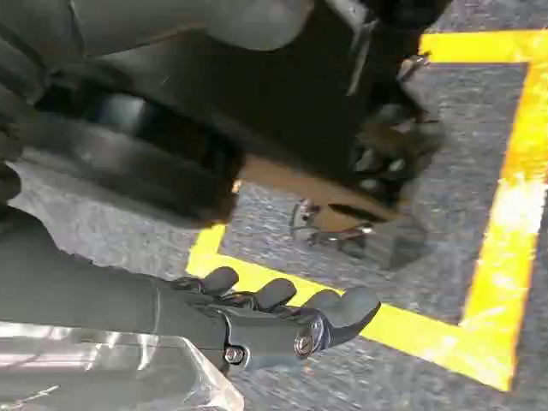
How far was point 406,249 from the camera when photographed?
769 millimetres

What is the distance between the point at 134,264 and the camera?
104.3 centimetres

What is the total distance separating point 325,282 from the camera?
32.57 inches

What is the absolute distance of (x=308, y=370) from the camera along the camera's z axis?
2.565 ft

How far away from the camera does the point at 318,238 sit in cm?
86.2

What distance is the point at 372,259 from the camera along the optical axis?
0.796 meters

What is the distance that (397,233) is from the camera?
0.781 metres
